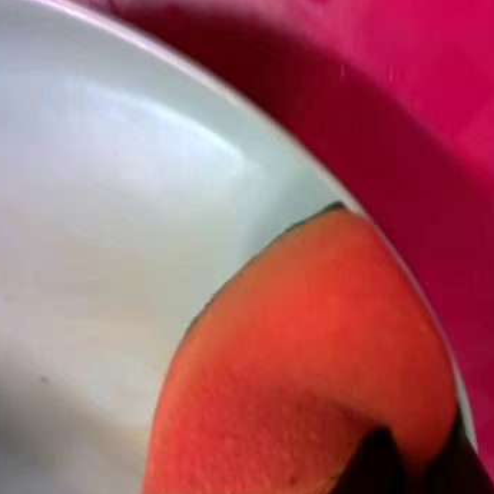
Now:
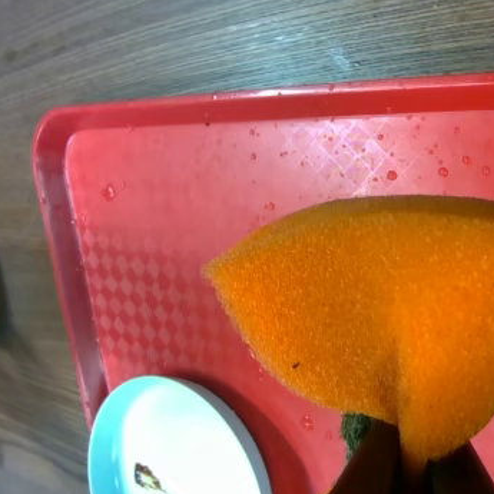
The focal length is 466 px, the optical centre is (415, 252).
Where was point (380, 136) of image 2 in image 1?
out of view
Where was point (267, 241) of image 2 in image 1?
moved
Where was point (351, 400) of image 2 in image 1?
moved
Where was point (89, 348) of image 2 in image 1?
out of view
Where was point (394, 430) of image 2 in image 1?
on the gripper
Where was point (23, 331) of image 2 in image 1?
out of view
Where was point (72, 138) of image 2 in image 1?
out of view
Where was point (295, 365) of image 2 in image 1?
moved
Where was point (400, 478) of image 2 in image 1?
on the gripper
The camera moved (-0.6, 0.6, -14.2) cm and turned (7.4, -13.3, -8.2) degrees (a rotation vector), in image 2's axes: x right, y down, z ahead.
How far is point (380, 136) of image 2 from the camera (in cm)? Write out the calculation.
Match in image 1: out of view, so can't triangulate
Estimated depth: about 23.9 cm
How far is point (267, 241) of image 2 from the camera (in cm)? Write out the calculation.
Match in image 1: it moved, so can't triangulate
Estimated depth: about 8.2 cm
